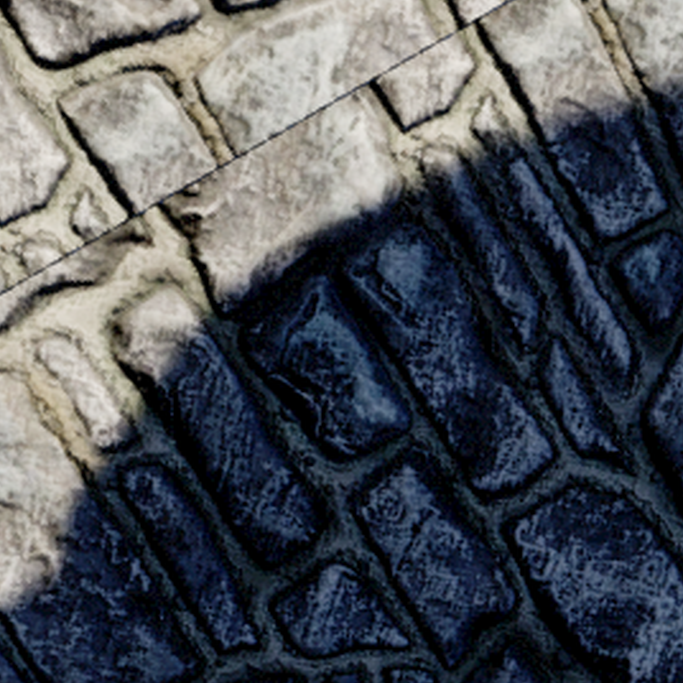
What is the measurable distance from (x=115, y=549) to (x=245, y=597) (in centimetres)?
49

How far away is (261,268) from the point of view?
300cm

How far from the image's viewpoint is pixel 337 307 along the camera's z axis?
9.77ft

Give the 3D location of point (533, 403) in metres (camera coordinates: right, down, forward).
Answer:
(0.71, 0.23, 2.92)

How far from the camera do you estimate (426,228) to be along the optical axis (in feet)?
9.73

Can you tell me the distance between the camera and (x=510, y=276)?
2.94 meters

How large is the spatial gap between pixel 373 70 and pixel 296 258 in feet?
2.23

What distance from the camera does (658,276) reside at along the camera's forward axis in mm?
2903

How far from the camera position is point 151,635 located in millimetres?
2984

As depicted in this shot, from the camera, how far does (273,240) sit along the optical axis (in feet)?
9.85

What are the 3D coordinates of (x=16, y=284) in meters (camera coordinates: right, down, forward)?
(-1.06, -0.16, 3.03)

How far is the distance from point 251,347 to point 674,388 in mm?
1543

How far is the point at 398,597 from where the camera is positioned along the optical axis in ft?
9.60

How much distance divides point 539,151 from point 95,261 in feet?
5.17

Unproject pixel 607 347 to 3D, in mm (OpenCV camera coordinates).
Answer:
(982, 26, 2906)

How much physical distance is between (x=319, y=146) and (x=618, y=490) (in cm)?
162

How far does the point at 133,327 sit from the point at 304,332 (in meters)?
0.58

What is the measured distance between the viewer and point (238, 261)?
9.87 feet
